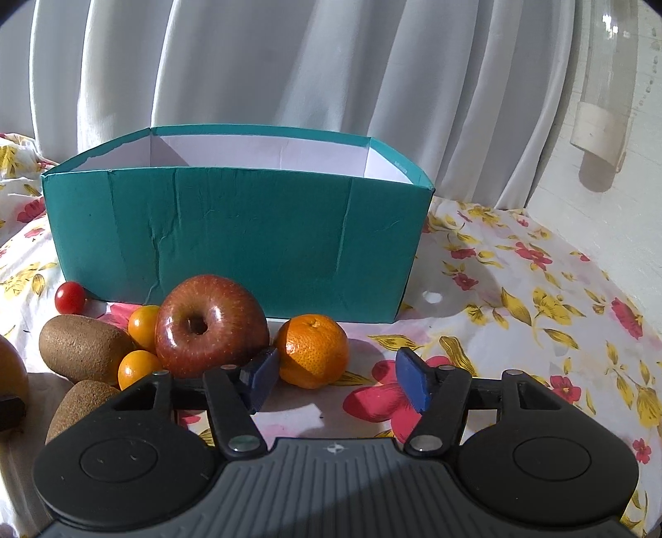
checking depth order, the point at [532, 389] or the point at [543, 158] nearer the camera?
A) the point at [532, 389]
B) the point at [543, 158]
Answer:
A
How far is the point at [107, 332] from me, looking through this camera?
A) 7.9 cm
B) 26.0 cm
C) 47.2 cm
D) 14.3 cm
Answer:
D
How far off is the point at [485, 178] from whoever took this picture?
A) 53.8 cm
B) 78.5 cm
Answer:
A
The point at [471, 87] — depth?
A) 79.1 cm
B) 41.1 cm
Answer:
B
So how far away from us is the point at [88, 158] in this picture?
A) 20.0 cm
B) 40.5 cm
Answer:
A
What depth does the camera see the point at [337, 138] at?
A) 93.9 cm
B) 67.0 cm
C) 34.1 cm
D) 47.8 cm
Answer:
C
